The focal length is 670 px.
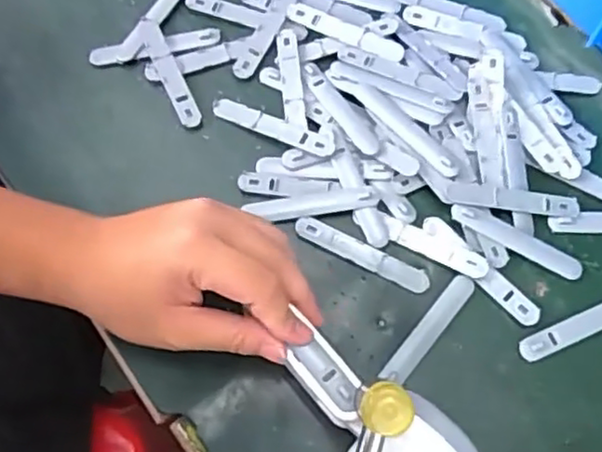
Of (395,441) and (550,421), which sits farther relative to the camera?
(550,421)

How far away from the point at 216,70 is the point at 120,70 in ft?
0.23

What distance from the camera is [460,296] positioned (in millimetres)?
436

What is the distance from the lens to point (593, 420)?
0.41 meters

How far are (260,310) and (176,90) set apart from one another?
200 mm

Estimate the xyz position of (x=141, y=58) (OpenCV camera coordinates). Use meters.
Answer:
(-0.117, -0.124, 0.493)

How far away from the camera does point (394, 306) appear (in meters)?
0.43

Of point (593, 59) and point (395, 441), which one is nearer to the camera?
point (395, 441)

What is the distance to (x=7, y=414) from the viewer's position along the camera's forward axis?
494 millimetres

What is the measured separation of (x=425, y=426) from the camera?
35.6 cm

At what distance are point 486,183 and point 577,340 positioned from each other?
0.12 m

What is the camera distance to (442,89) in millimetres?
475

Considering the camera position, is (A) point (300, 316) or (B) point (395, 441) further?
(A) point (300, 316)

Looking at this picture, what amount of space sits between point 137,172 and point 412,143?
0.633 feet

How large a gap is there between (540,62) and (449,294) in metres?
0.20

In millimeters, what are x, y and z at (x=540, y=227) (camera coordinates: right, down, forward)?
(164, 1, 450)

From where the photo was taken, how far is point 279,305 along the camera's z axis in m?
0.37

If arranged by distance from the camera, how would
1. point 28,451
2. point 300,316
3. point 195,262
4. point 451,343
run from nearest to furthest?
point 195,262 → point 300,316 → point 451,343 → point 28,451

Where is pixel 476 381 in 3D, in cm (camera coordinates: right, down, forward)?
(11.2, 9.9, 42.2)

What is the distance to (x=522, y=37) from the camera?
50.3 centimetres

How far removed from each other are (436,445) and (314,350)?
8.4cm

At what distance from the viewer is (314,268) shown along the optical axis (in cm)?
44.6

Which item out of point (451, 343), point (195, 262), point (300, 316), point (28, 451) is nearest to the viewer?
point (195, 262)
